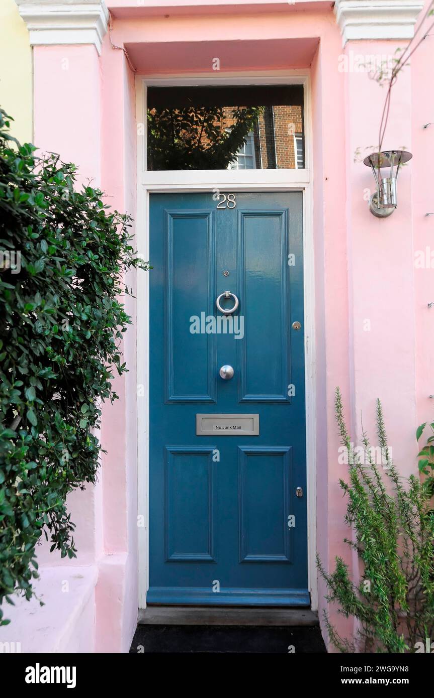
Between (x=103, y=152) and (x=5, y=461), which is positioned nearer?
(x=5, y=461)

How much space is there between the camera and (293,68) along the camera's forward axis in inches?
115

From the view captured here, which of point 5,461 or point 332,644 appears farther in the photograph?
point 332,644

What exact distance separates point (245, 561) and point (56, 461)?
5.70ft

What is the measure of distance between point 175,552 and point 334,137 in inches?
103

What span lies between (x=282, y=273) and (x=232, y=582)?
76.0 inches

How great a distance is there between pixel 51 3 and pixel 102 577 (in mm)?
3067

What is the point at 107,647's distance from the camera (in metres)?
2.41

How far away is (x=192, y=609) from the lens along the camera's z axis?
280 centimetres

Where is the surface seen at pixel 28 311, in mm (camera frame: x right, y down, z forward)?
(-556, -111, 1382)

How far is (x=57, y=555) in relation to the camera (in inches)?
95.3

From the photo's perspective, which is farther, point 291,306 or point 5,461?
point 291,306

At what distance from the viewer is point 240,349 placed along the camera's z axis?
115 inches

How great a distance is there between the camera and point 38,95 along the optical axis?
2.55 meters

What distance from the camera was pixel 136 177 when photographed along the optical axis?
2898 mm

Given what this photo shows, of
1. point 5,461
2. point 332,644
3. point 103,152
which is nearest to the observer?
point 5,461

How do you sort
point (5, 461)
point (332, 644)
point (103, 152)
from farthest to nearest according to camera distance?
point (103, 152) → point (332, 644) → point (5, 461)

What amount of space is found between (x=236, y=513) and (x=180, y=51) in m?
2.77

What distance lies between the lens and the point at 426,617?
1984mm

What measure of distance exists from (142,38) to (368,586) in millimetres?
3077

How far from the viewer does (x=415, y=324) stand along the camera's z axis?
2584mm

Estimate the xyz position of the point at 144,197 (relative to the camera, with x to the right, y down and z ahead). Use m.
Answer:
(-0.45, -0.95, 2.93)

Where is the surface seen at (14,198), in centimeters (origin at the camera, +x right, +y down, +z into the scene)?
(-56, -42, 129)
